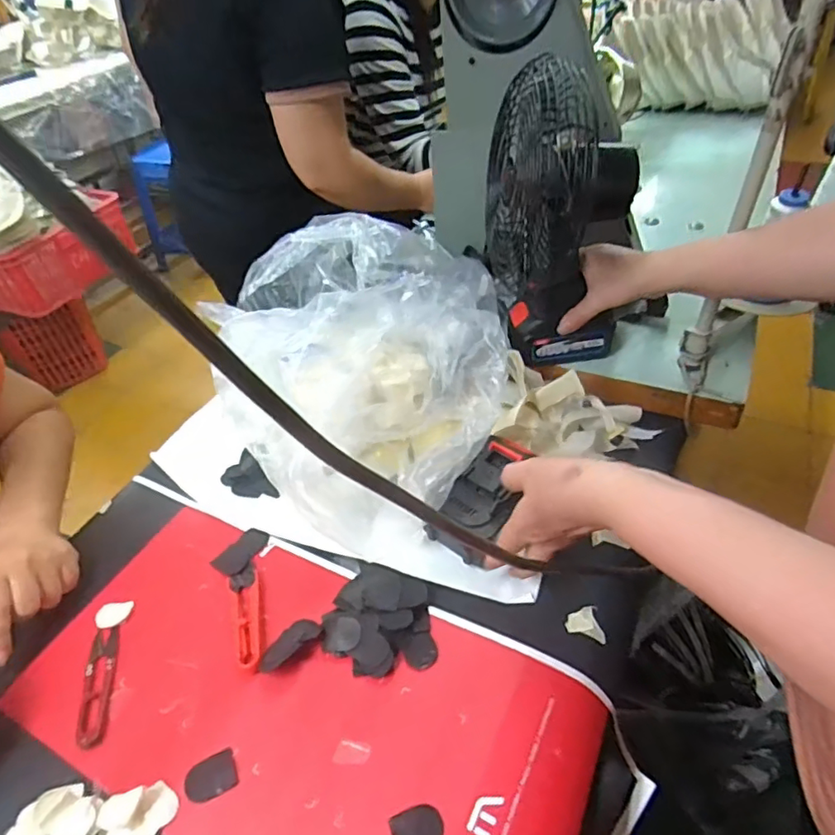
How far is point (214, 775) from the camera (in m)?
0.424
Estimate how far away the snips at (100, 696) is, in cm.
48.5
